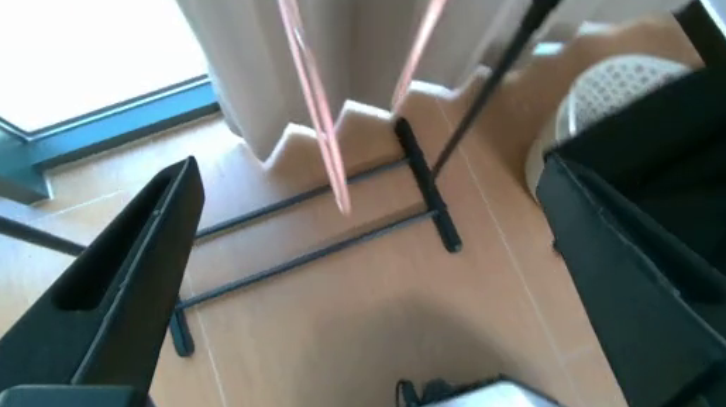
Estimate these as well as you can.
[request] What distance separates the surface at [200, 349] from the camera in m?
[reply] 1.17 m
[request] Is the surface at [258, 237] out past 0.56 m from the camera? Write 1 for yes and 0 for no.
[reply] 1
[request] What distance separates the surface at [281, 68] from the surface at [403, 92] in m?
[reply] 0.43 m
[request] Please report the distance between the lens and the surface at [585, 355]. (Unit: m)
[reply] 1.23 m
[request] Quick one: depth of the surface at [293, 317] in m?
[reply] 1.21 m
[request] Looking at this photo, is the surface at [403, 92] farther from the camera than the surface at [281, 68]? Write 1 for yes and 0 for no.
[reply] 1
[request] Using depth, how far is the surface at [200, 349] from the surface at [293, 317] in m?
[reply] 0.25 m
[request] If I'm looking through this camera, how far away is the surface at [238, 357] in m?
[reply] 1.17 m
